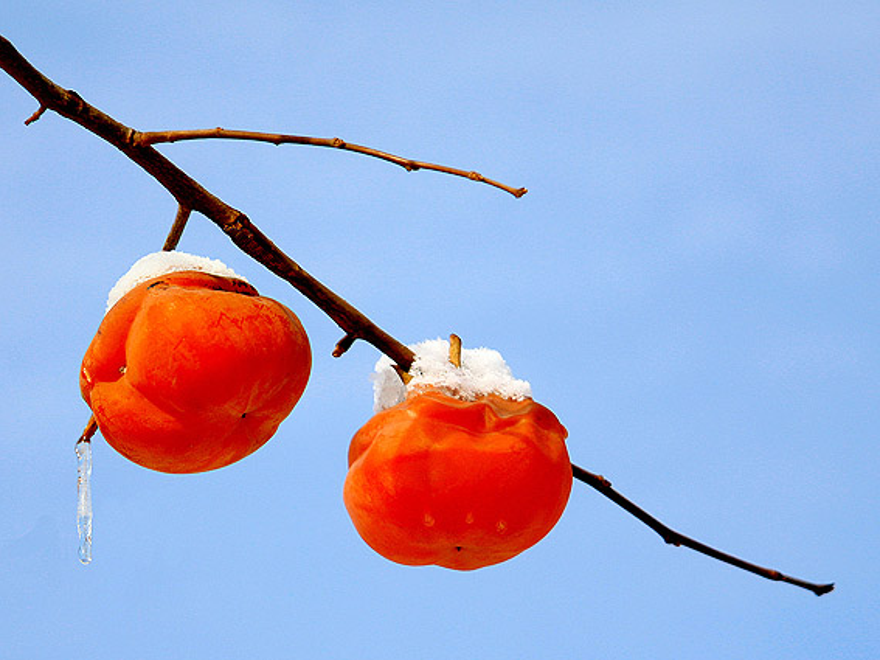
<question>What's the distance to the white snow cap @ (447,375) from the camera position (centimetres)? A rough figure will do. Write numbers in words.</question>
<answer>Forty-nine centimetres</answer>
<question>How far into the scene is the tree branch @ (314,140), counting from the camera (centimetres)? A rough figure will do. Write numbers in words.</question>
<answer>Forty-eight centimetres</answer>
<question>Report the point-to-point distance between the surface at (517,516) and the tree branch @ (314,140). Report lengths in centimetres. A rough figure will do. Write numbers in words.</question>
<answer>Thirteen centimetres</answer>
